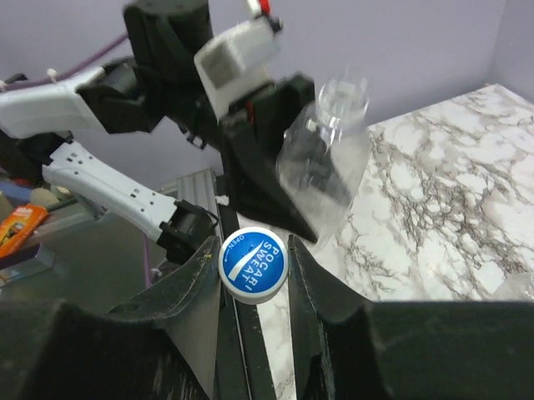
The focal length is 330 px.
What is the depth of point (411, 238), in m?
0.565
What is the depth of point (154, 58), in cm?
27.5
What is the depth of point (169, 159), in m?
0.796
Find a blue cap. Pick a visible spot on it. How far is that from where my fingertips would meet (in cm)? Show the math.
Where the fingertips would meet: pixel (255, 245), depth ≈ 14.9 cm
Blue cap: pixel (253, 265), depth ≈ 12.6 cm
Ahead = object depth - fingertip depth = 12.6 - 14.9 = -2.3 cm
Right of the fingertips ≈ 0.0 cm
Down from the fingertips ≈ 0.5 cm
Total distance = sqrt(ahead^2 + right^2 + down^2) = sqrt((-2.3)^2 + 0.0^2 + 0.5^2) = 2.4 cm
